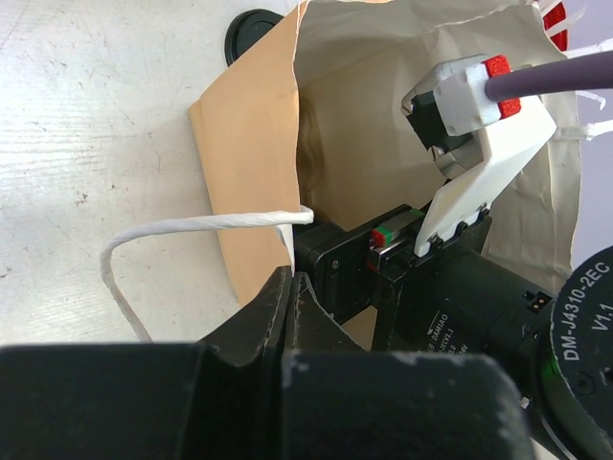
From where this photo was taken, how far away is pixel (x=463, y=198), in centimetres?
Around 14.4 centimetres.
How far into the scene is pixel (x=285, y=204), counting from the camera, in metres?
Around 0.157 metres.
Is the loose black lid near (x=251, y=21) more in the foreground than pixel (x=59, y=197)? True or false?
False.
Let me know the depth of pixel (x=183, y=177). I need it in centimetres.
Around 36.2 centimetres.
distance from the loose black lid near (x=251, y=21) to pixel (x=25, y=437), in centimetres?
Around 41.0 centimetres.
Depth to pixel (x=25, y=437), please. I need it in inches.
Around 1.1 inches.
